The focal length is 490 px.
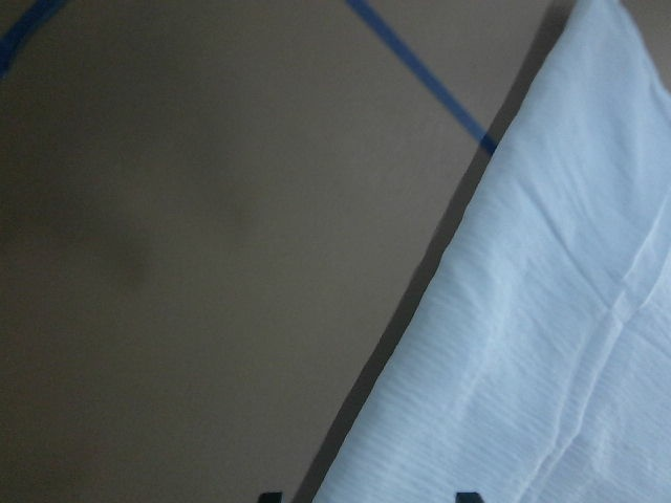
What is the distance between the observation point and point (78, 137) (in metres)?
0.207

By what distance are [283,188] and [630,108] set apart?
29.1 centimetres

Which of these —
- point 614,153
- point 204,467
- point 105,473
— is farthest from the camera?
point 614,153

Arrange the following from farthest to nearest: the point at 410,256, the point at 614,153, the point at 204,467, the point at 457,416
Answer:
1. the point at 614,153
2. the point at 457,416
3. the point at 410,256
4. the point at 204,467

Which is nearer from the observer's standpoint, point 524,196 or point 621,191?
point 524,196

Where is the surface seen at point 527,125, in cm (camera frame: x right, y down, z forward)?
(12.4, -8.4, 31.5)

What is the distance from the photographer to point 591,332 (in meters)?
0.372

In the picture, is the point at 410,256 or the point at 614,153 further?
the point at 614,153

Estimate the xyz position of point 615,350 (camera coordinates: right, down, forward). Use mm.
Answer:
(223, 77, 388)

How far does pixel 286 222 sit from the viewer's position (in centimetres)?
25.4

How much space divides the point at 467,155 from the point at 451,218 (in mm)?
41

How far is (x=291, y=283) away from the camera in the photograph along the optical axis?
257 millimetres

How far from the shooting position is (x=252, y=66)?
0.240m

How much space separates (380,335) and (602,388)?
218 mm

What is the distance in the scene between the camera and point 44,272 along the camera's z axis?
204 millimetres

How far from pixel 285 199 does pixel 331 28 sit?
95 mm

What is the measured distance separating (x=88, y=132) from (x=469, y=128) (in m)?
0.215

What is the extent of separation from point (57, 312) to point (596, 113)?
36.0 centimetres

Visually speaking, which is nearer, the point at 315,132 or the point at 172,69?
the point at 172,69

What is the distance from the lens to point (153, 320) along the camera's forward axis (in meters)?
0.226

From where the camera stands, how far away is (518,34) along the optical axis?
1.055 feet

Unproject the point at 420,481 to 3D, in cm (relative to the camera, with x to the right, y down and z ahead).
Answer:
(5.2, 13.9, 29.9)

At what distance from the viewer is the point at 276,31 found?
0.245 meters
